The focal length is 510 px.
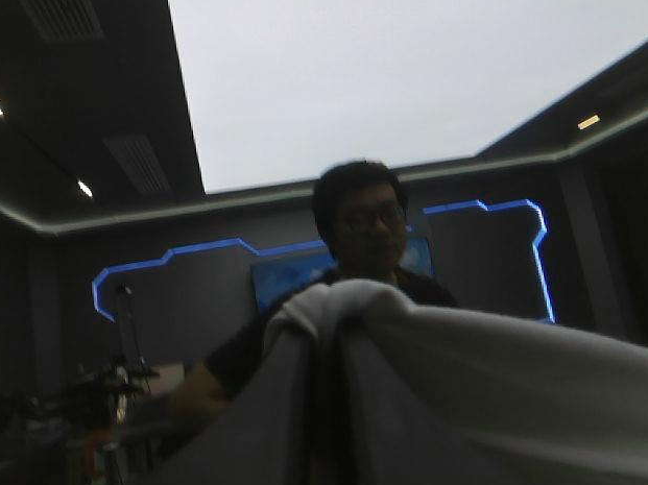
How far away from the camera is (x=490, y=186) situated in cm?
517.2

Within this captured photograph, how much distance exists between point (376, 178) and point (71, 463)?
6.513ft

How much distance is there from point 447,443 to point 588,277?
5.517 m

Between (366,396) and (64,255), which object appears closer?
(366,396)

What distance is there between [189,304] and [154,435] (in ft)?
8.900

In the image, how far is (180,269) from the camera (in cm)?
497.3

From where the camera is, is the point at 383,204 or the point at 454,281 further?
the point at 454,281

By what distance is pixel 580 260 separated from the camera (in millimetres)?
5025

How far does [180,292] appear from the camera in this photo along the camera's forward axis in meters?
4.916

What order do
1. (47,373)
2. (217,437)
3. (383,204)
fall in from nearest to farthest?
(217,437)
(383,204)
(47,373)

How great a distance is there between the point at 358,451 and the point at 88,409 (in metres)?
2.732

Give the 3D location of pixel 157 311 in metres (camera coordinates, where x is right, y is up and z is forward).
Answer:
(-1.551, -0.638, 4.851)

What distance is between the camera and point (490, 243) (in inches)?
198.04

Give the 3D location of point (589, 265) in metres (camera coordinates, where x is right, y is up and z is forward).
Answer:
(2.535, -0.216, 5.009)

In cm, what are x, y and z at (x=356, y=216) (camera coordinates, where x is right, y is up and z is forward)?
(5.6, 4.5, 89.1)

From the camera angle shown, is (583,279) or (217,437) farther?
(583,279)

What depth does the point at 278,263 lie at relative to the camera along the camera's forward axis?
500.6 cm

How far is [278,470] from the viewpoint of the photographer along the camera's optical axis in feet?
0.207

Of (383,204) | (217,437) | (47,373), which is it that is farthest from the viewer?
(47,373)

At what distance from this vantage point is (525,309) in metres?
4.881

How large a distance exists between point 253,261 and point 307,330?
4957mm

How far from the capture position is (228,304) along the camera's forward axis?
193.22 inches

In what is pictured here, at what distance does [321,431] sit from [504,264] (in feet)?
16.973
